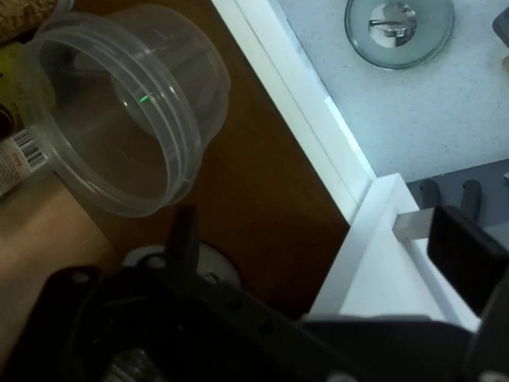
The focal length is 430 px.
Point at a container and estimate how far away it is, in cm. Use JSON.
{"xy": [124, 81], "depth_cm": 19.2}
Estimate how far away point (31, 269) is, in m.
0.399
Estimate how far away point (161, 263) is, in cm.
11.4
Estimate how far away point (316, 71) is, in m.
0.838
